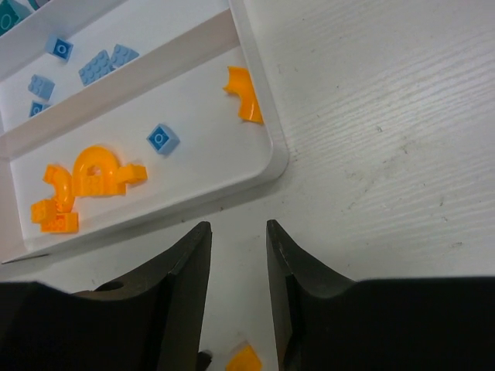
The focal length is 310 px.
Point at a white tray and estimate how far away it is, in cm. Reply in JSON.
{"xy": [226, 154], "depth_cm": 21.1}
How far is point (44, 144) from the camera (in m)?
0.275
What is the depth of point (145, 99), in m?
0.236
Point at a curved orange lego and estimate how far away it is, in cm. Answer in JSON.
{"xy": [240, 85], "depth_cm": 20.1}
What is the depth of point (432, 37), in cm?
17.0
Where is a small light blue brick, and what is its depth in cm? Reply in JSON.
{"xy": [98, 67], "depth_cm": 24.8}
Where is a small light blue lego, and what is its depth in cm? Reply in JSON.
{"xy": [162, 138], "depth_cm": 21.6}
